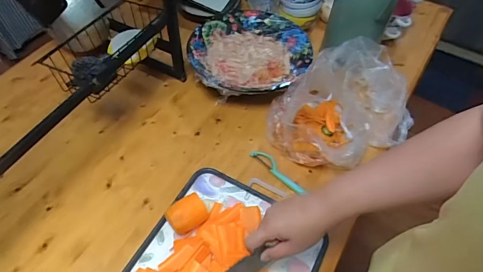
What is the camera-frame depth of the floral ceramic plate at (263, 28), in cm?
87.5
